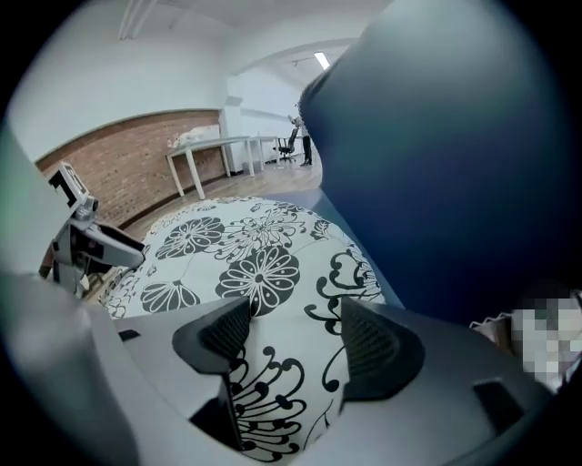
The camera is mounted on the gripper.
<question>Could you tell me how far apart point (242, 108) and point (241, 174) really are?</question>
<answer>roughly 1.69 m</answer>
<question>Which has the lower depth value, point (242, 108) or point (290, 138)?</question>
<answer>point (242, 108)</answer>
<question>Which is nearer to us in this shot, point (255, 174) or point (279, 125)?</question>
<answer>point (255, 174)</answer>
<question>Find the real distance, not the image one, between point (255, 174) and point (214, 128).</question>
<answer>roughly 1.26 m</answer>
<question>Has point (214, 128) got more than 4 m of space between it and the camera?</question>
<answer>no</answer>
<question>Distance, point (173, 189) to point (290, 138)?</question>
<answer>roughly 3.32 m</answer>
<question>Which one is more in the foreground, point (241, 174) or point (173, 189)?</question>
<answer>point (173, 189)</answer>
